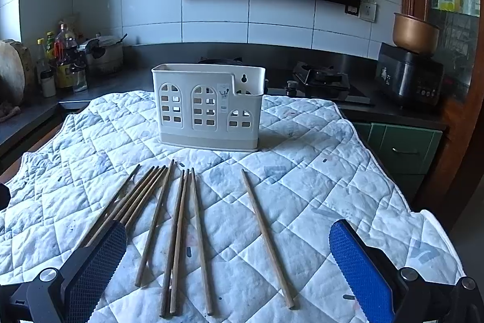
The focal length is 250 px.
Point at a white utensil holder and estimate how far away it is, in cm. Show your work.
Position in the image: (206, 105)
Edges: (156, 104), (260, 109)
Span in the image = √((260 - 156)² + (109 - 104)²) = 104 px
Real span ≈ 18.8 cm
Distance = focal length × real span / span in the image = 250 × 18.8 / 104 = 45.2 cm
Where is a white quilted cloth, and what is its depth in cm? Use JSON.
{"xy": [313, 173], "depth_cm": 40.2}
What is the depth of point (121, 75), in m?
1.06
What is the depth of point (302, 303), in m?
0.21
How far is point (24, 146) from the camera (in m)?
0.62
